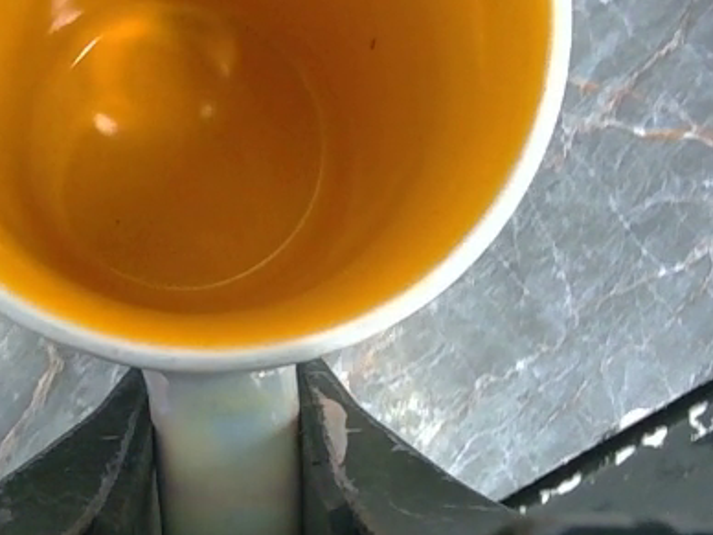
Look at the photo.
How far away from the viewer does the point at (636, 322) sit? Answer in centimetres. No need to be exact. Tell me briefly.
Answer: The distance from the camera to the point at (636, 322) is 27 centimetres.
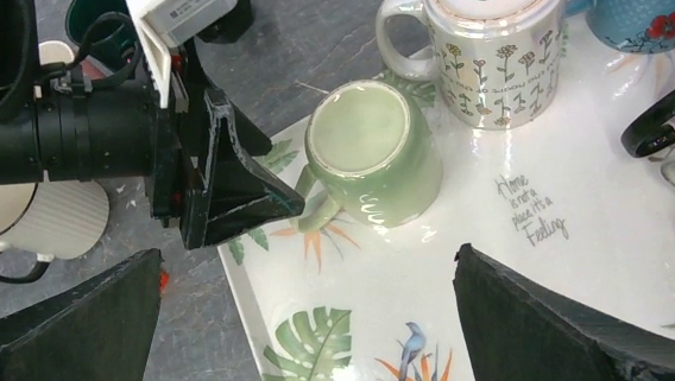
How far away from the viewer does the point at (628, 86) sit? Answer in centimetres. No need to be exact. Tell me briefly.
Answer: The distance from the camera to the point at (628, 86) is 39 centimetres.
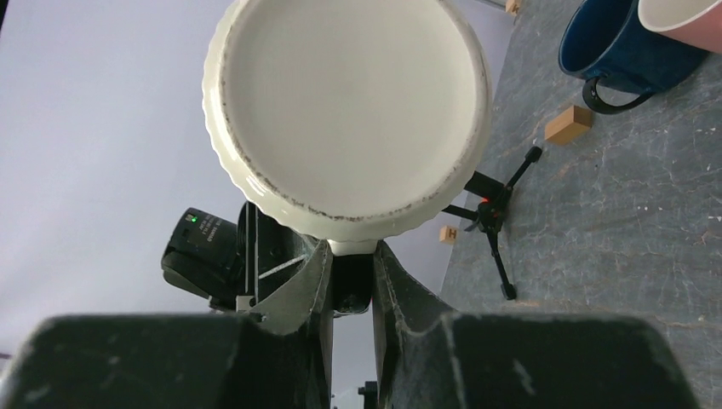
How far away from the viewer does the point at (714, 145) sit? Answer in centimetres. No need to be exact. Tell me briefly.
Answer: The distance from the camera to the point at (714, 145) is 29 centimetres.
